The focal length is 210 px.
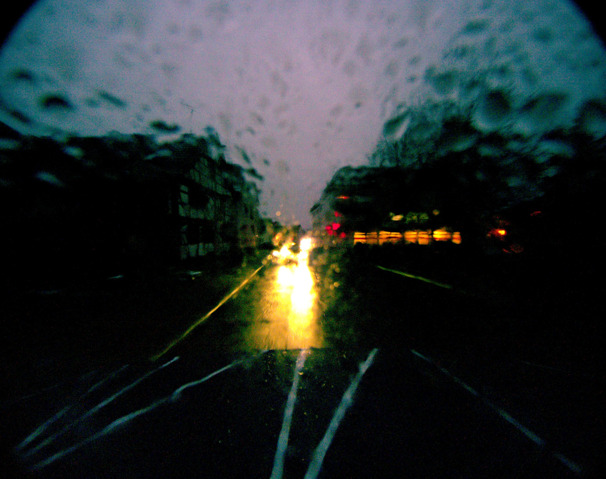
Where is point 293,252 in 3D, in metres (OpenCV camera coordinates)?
(-0.86, 0.85, 16.31)

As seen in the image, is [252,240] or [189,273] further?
[252,240]

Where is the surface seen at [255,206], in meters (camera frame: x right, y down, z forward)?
(-6.07, -4.49, 26.75)

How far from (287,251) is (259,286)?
8390 mm

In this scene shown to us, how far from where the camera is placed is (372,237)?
35595 mm

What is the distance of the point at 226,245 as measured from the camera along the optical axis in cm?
1790

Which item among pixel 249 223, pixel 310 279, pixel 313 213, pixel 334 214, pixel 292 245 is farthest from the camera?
pixel 313 213

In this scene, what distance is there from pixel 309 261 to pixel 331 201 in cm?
2080

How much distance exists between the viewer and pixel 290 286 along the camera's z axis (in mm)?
7955

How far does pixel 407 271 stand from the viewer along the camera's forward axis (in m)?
9.17

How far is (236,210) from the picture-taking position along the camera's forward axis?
66.2 feet

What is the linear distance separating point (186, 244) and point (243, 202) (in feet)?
33.7

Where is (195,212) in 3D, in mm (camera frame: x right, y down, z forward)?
(-6645, -1769, 12983)

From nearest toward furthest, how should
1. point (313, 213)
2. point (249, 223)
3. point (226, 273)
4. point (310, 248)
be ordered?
point (226, 273)
point (249, 223)
point (310, 248)
point (313, 213)

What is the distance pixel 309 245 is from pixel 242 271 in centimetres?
3909

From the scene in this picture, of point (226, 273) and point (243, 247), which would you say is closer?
point (226, 273)

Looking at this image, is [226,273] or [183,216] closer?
[226,273]

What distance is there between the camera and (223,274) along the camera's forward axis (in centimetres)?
1074

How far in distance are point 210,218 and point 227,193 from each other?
12.4 ft

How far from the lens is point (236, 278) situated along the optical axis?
31.9ft

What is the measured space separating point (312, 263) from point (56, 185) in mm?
14979

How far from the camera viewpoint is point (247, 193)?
902 inches

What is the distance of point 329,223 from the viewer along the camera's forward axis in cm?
3758
